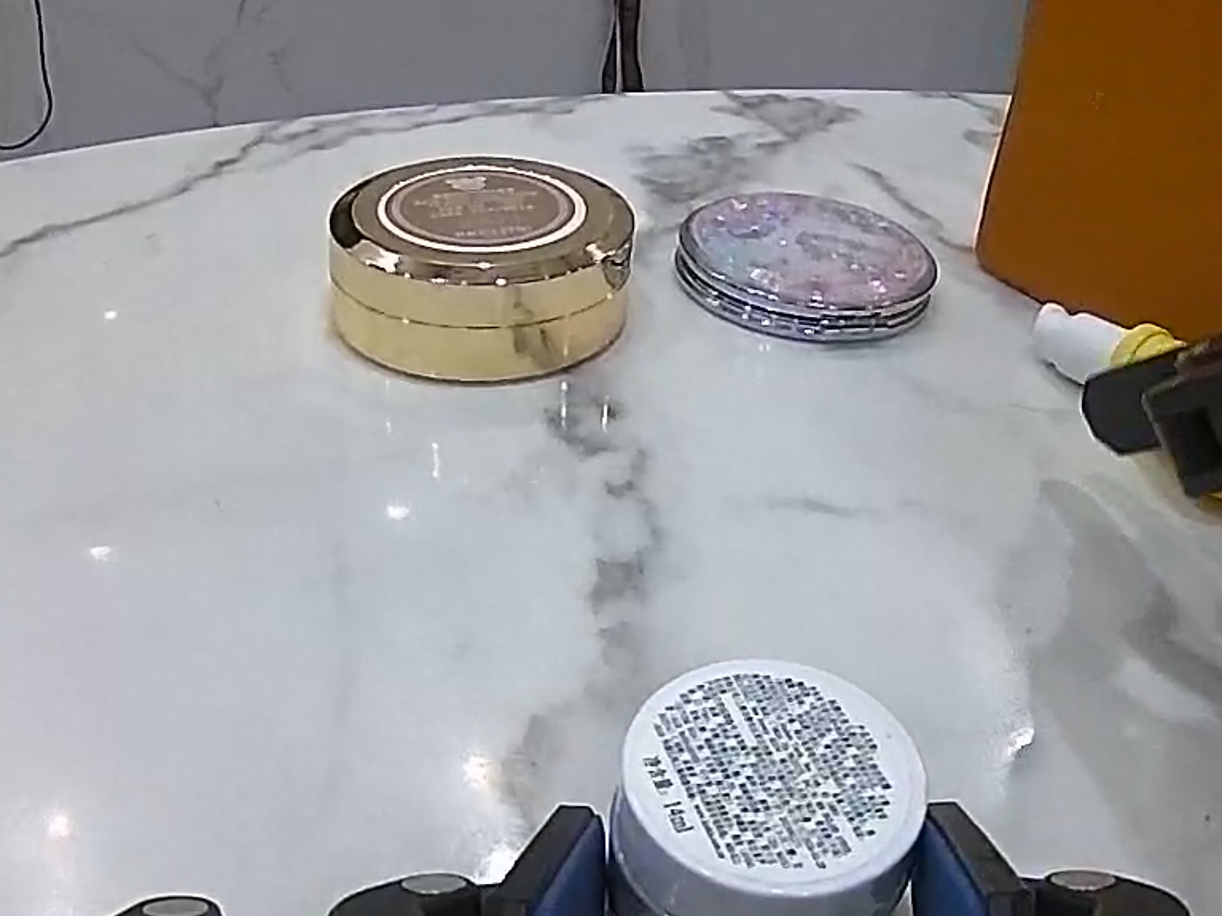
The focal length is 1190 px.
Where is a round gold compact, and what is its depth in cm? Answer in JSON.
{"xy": [469, 266], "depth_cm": 24.4}
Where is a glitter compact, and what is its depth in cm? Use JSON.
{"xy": [797, 266], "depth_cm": 29.9}
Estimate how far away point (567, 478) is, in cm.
23.8
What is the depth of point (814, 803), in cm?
13.6
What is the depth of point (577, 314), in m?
0.261
